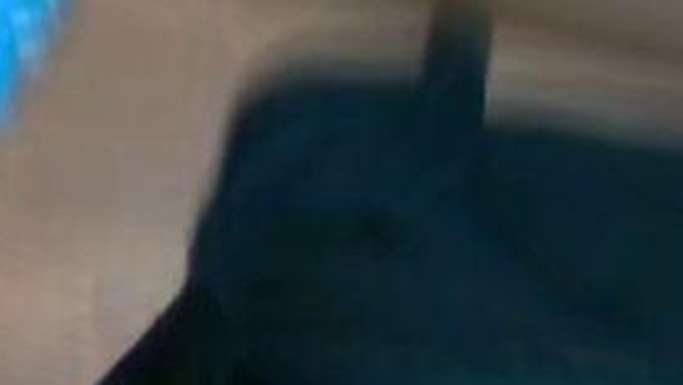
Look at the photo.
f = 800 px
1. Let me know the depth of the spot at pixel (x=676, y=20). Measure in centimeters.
The camera is 53.3cm from the spot at pixel (x=676, y=20).
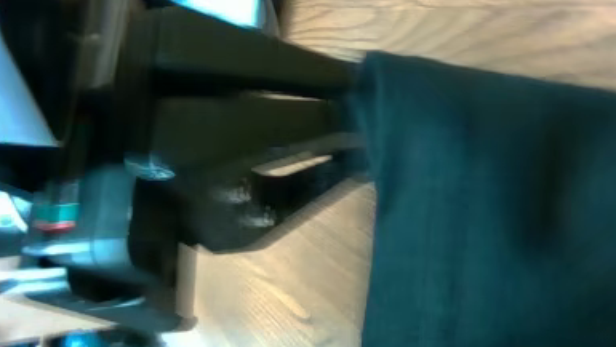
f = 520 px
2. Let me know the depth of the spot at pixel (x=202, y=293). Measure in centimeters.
The camera is 73.8cm from the spot at pixel (x=202, y=293).
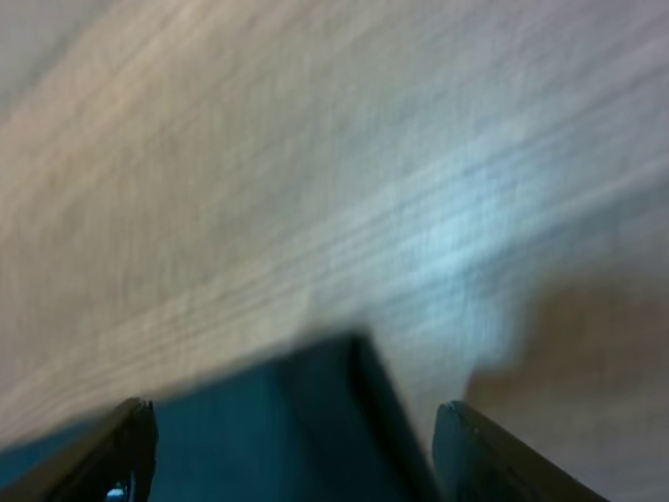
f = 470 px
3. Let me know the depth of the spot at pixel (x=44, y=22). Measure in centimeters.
The camera is 19.4cm from the spot at pixel (x=44, y=22).
